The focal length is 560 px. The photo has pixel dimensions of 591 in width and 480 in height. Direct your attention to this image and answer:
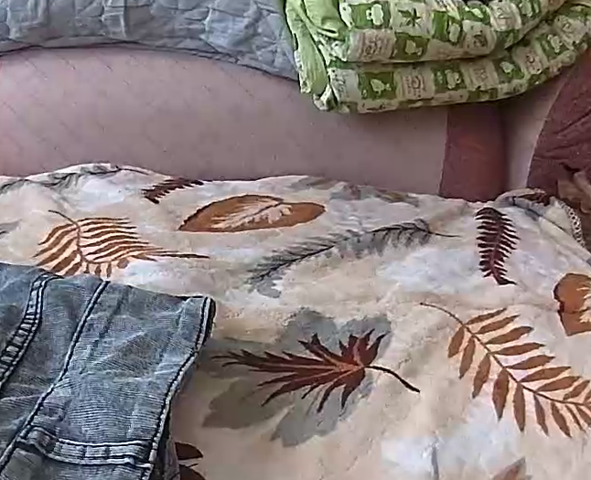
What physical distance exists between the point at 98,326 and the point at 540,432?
289 mm

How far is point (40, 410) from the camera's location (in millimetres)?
240

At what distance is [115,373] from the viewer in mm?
273

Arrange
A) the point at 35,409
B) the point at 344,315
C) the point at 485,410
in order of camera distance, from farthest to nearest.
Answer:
1. the point at 344,315
2. the point at 485,410
3. the point at 35,409

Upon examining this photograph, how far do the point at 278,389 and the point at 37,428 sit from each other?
157mm

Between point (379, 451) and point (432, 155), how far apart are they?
1.746 ft

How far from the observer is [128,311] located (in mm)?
328

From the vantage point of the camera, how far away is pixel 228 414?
0.313 meters

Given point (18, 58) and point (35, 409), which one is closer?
point (35, 409)

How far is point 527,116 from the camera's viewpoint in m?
0.759

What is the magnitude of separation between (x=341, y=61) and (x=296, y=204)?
18.3 cm

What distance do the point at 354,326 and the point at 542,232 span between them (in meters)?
0.384

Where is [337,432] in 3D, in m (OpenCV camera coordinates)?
(0.026, 0.108, 0.309)

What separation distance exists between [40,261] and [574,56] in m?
0.716

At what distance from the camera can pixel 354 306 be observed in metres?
0.439

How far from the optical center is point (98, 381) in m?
0.265

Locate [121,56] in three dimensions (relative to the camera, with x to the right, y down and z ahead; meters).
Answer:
(-0.221, -0.262, 0.722)

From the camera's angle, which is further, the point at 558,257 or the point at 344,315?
the point at 558,257

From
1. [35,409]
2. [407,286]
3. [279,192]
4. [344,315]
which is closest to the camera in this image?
[35,409]

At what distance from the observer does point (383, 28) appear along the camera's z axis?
23.81 inches

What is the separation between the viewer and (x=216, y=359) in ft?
1.174

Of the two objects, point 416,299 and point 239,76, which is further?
point 239,76

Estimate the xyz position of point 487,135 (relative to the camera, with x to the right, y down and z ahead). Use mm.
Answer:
(276, -160, 773)
